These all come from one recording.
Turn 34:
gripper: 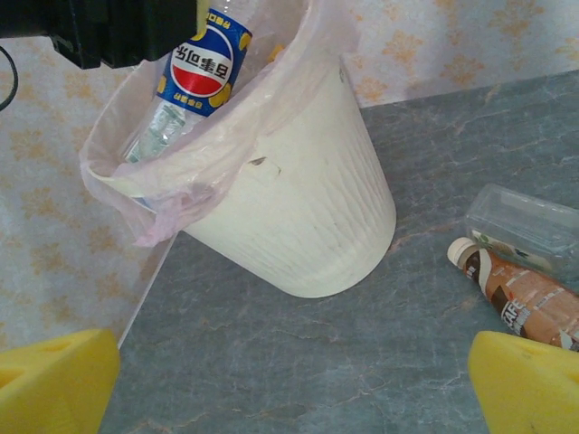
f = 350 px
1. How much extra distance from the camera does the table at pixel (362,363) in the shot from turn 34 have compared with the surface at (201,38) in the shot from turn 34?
Approximately 12.8 cm
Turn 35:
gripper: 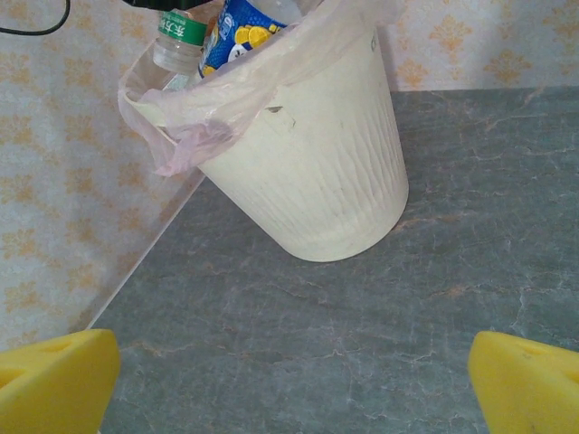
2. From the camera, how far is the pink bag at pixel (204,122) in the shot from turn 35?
Approximately 28.2 cm
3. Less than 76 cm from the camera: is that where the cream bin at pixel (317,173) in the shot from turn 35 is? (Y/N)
Y
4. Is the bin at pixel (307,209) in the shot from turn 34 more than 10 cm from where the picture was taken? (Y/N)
Y
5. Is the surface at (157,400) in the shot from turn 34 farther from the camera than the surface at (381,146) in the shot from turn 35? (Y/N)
Y
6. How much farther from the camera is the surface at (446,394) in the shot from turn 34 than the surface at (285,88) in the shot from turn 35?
6.9 cm
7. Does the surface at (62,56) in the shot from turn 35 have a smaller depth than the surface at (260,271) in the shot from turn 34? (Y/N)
N
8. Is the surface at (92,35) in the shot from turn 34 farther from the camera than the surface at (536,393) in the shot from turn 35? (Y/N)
Y
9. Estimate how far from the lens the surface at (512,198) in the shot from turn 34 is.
Approximately 35.7 cm
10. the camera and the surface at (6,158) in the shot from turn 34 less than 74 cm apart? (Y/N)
Y
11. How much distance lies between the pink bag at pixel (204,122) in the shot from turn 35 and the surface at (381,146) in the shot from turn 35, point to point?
Approximately 19.5 cm
